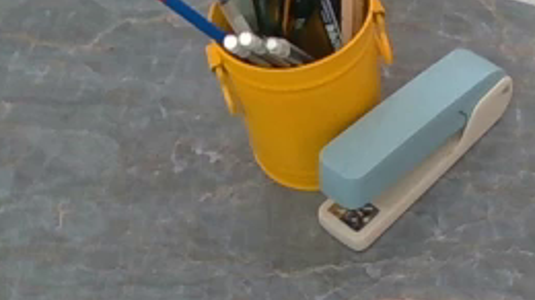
If air were blown at the stapler from the photo's middle outward, which way would the stapler be pushed, right or left? Answer in JSON. -> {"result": "right"}
Rotating the image by a half turn, which half holds the stapler, right or left? Answer in JSON. -> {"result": "left"}
